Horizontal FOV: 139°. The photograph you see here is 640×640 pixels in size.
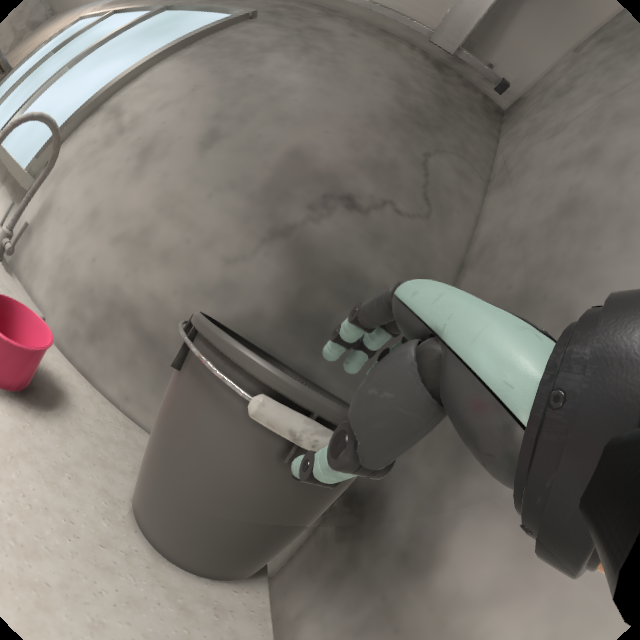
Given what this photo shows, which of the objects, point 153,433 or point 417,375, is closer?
point 417,375

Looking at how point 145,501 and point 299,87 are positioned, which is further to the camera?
point 299,87

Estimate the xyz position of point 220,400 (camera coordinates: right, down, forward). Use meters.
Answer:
(-0.077, 0.062, 0.187)

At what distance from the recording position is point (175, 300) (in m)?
0.43

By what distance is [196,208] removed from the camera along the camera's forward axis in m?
0.46

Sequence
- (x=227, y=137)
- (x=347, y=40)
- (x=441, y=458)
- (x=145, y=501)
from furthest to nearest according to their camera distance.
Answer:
(x=347, y=40), (x=227, y=137), (x=441, y=458), (x=145, y=501)

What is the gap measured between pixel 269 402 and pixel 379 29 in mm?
1590

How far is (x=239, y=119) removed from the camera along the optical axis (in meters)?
0.49

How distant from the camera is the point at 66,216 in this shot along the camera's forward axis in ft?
1.27

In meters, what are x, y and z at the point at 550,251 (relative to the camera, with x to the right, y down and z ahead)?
(0.375, -0.111, 0.301)

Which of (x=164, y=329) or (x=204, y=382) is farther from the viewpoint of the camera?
(x=164, y=329)

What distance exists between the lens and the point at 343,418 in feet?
0.60

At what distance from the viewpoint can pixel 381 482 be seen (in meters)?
0.39

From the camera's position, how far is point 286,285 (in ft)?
1.57

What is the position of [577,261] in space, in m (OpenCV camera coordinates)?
(0.365, -0.083, 0.238)

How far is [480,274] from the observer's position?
1.575 ft

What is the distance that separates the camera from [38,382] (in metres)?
0.24

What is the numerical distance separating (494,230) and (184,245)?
0.68 m

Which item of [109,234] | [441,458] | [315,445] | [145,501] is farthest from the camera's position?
[109,234]

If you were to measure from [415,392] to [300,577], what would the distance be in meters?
0.56

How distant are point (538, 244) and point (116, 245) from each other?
809 mm

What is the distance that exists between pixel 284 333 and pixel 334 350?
0.29 metres

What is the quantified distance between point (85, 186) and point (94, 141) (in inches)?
6.61
